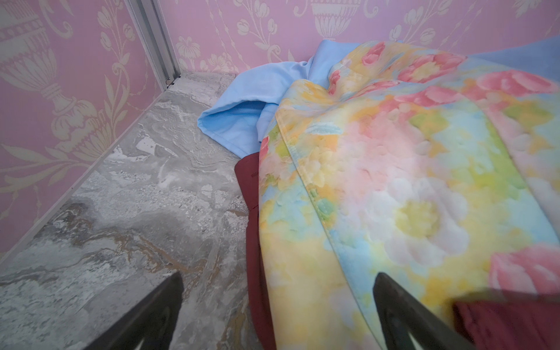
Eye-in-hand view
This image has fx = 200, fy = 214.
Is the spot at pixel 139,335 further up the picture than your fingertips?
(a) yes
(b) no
b
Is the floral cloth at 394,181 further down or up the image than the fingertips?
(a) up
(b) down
a
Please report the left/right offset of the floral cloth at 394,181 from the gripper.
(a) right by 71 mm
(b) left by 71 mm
a
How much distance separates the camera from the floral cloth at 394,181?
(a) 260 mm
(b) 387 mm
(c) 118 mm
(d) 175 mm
c
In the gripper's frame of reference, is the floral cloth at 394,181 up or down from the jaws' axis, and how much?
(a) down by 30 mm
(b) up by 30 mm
b
